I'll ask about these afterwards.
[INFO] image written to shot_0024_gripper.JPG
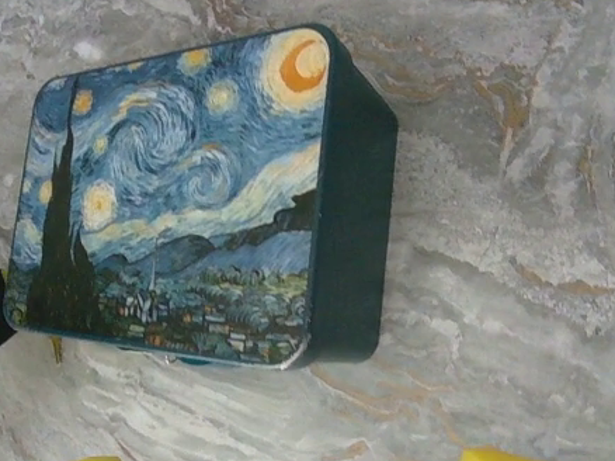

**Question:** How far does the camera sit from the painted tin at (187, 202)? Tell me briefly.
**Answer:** About 0.222 m from the camera.

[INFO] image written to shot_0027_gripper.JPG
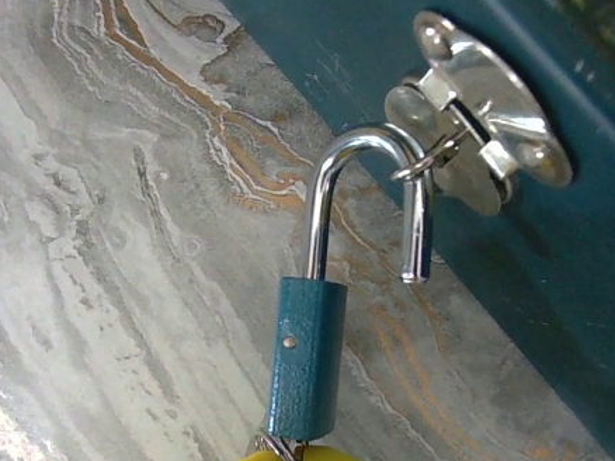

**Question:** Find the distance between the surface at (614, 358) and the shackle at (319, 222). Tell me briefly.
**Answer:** 0.050 m or so.

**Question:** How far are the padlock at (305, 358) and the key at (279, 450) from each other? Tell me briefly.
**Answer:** About 0.015 m, straight-line.

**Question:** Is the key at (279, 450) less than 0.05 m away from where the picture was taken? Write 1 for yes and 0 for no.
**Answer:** 0

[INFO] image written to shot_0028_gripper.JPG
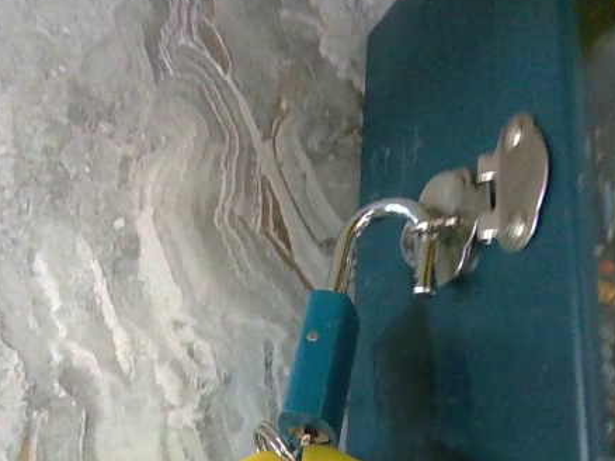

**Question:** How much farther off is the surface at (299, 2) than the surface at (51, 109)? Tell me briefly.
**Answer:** Depth difference is 0.038 m.

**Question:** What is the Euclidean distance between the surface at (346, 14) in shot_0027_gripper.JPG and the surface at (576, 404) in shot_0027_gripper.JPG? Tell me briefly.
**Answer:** Roughly 0.086 m in a straight line.

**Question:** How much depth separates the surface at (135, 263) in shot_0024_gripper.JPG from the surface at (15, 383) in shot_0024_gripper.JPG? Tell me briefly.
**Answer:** Looks like 0.133 m.

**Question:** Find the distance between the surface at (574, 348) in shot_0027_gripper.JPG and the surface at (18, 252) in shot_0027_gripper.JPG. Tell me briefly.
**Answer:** About 0.113 m.

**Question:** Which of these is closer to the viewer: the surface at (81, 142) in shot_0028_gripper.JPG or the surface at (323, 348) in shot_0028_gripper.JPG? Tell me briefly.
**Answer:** The surface at (323, 348) in shot_0028_gripper.JPG sits closer.

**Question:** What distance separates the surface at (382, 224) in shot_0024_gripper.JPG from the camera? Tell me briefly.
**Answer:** Roughly 0.250 m.

